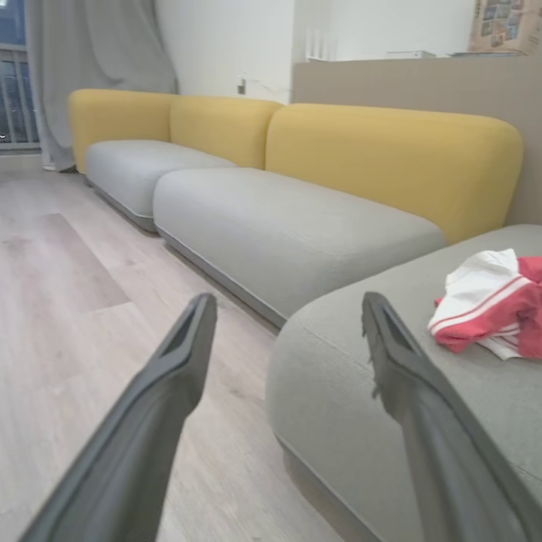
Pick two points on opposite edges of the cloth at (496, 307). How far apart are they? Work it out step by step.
Actual size ~ 14.3 cm
Edges: (495, 252), (497, 355)
Size in pixels = sqrt((497 - 495)**2 + (355 - 252)**2) = 103 px
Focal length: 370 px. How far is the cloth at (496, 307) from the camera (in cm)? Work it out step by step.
Depth = focal length * actual size / size in pixels = 370 * 14.3 / 103 = 51.4 cm
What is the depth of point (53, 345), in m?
0.996
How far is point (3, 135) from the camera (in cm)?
288.6
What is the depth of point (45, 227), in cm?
180.3
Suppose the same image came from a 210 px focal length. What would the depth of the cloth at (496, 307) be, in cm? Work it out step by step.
Depth = focal length * actual size / size in pixels = 210 * 14.3 / 103 = 29.2 cm
